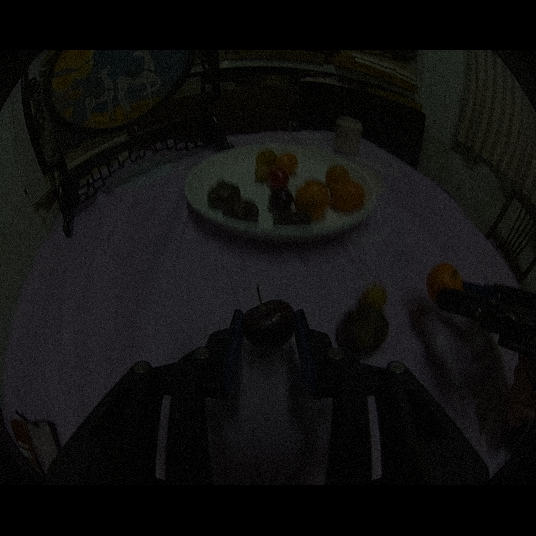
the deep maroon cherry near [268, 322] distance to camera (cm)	10
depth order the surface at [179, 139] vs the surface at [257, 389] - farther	surface at [179, 139]
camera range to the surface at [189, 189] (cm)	23
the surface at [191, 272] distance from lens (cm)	19
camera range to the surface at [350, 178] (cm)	26
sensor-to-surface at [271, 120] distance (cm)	91
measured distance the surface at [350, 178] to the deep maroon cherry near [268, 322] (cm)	25
